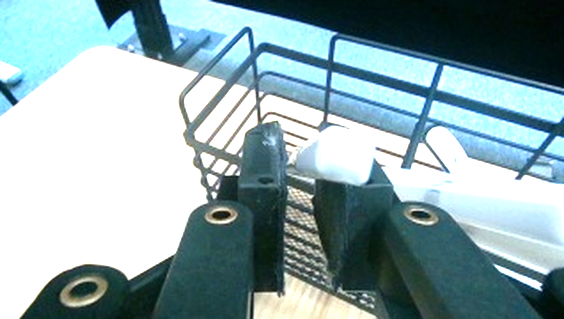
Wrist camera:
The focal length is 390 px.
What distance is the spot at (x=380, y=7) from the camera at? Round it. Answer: Approximately 106 centimetres
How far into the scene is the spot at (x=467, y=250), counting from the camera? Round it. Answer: Approximately 6 centimetres
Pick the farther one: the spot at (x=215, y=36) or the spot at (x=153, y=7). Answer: The spot at (x=215, y=36)
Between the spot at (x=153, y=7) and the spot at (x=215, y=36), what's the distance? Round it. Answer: Approximately 28 centimetres
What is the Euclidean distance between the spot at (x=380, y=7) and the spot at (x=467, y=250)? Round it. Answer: Approximately 112 centimetres
